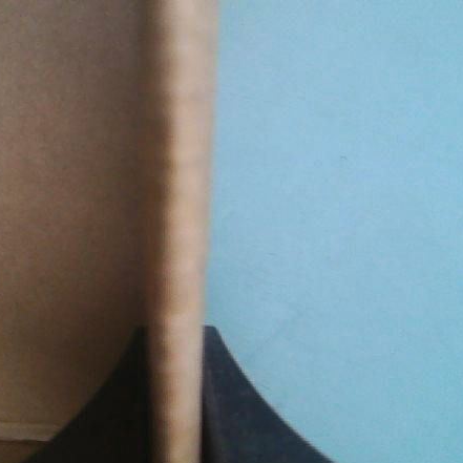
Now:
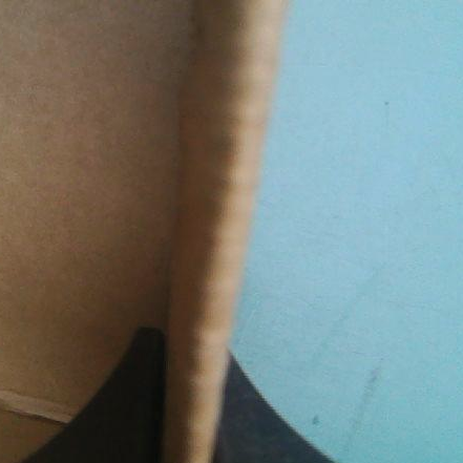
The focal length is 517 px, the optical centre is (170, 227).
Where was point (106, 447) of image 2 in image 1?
on the gripper
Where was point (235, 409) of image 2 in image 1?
on the gripper
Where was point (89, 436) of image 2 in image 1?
on the gripper
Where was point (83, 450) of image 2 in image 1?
on the gripper
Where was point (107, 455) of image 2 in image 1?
on the gripper
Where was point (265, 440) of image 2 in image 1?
on the gripper
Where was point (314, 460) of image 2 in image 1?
on the gripper
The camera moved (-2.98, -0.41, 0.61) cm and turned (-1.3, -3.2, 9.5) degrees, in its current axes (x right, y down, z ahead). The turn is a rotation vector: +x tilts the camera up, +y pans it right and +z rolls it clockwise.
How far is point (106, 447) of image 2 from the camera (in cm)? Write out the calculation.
In image 1: it moves with the camera, so can't triangulate
Depth ≈ 7.2 cm
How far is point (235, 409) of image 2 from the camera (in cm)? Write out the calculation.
In image 1: it moves with the camera, so can't triangulate
Depth ≈ 8.4 cm
